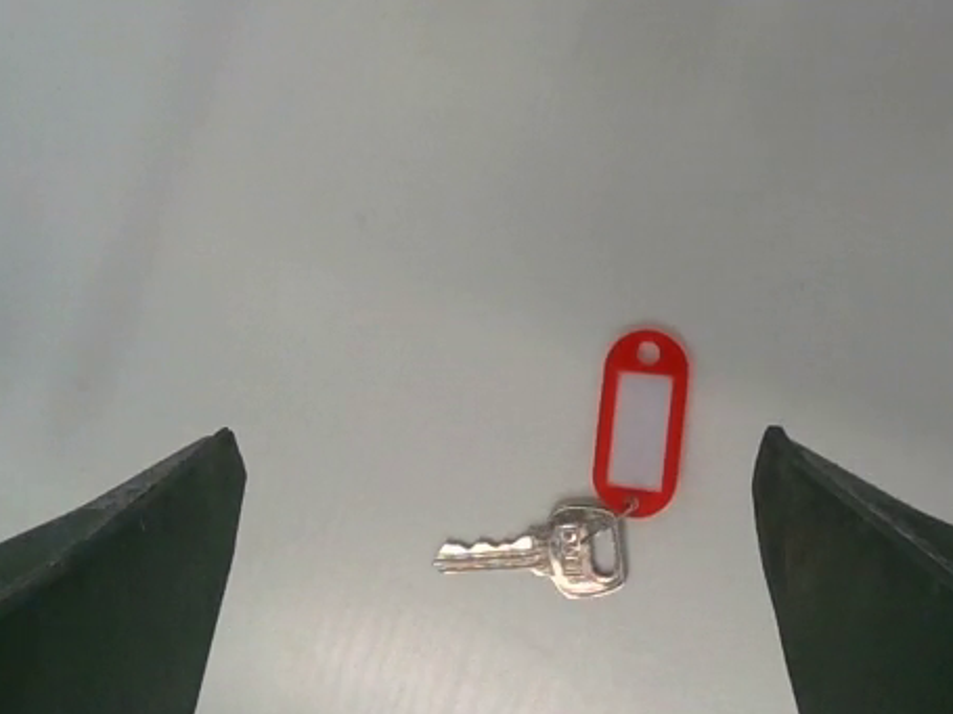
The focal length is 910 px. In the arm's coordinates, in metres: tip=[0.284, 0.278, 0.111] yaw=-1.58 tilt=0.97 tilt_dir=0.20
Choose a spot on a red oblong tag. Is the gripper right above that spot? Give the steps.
Red oblong tag: pixel (641, 417)
Going straight down, the gripper lands at: (603, 438)
Gap right in the image ≈ 0.010 m
Gap up in the image ≈ 0.005 m
Image right, in the arm's axes = (cos(yaw), sin(yaw)) = (cos(-1.58), sin(-1.58)) = (-0.009, -1.000)
Image up, in the arm's axes = (-sin(yaw), cos(yaw)) = (1.000, -0.009)
Move = gap right · image right + gap up · image up = 0.010 · (-0.009, -1.000) + 0.005 · (1.000, -0.009) = (0.005, -0.010) m
New position = tip + move = (0.284, 0.278) + (0.005, -0.010) = (0.289, 0.268) m
Distance to move = √(0.005² + (-0.010)²) = 0.011 m
Lined up (within 0.02 m)? 0.011 < 0.02, so yes
